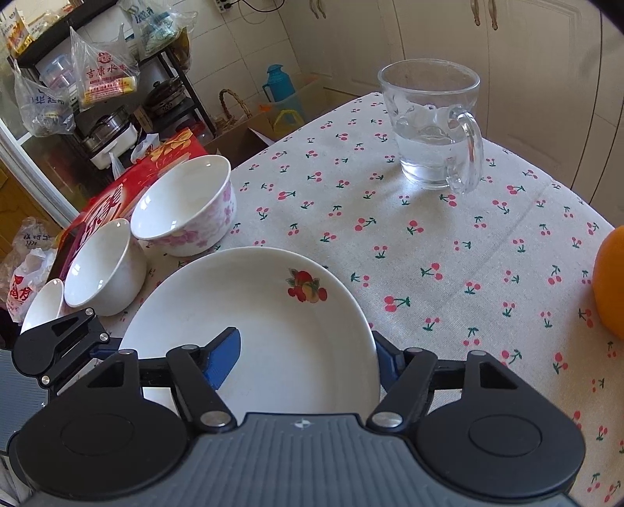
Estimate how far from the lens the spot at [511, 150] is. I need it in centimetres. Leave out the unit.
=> 76.0
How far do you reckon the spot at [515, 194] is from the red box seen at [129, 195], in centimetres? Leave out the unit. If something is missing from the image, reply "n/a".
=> 59.3
